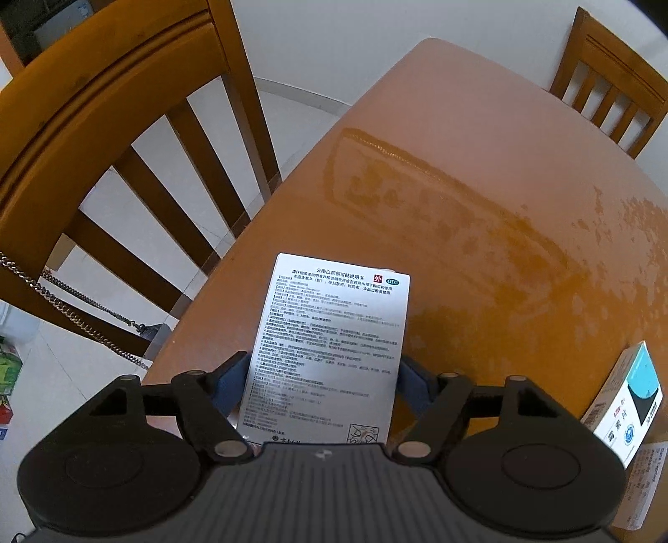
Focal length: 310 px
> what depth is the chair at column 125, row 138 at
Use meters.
Around 0.241 m.
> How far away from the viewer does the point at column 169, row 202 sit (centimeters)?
Around 33.7 cm.
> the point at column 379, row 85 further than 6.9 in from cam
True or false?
True.
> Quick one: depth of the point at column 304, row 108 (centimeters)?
Around 127.1 cm.
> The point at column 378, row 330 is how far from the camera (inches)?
Around 5.2 in.
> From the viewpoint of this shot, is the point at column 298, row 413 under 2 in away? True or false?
False.
